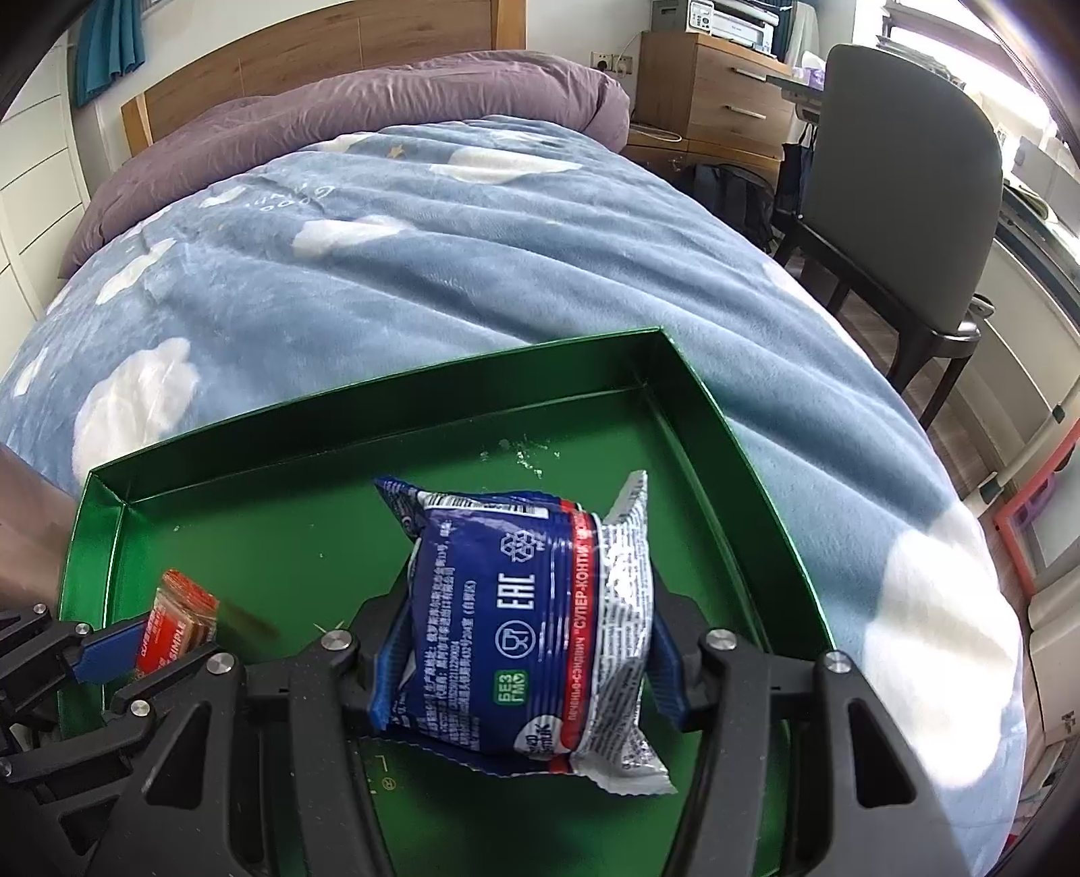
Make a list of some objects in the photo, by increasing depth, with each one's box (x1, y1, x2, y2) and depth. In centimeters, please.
green tray: [61, 330, 831, 877], 14.9 cm
black backpack: [678, 164, 775, 252], 97.6 cm
wooden drawer cabinet: [622, 130, 779, 188], 105.1 cm

